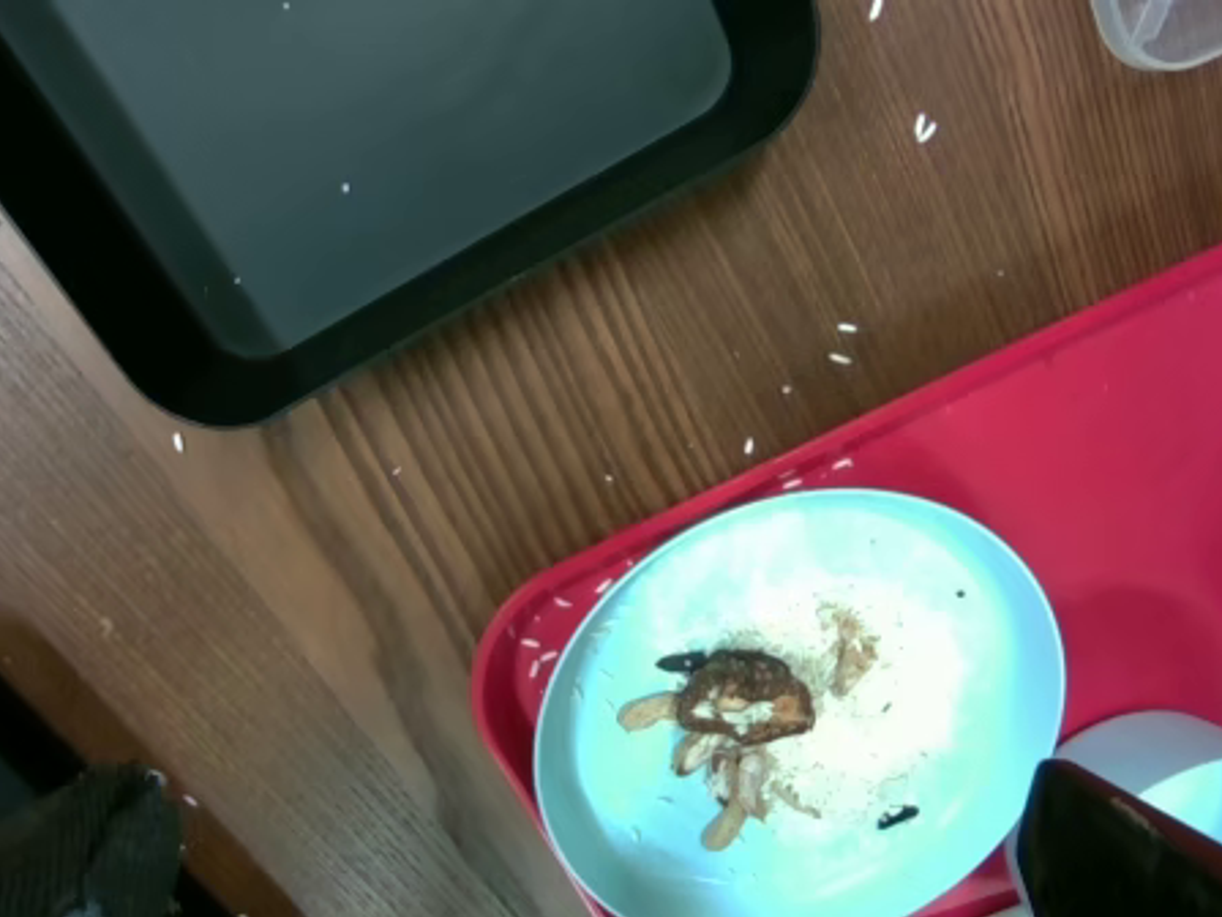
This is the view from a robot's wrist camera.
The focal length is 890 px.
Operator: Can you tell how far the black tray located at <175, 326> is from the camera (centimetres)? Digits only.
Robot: 24.2
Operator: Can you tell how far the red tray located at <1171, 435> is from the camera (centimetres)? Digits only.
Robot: 30.2
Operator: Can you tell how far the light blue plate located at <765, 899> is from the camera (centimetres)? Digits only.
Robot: 33.4
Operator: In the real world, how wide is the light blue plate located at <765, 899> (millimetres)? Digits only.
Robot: 184
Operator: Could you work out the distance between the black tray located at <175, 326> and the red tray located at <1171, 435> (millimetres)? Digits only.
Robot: 319
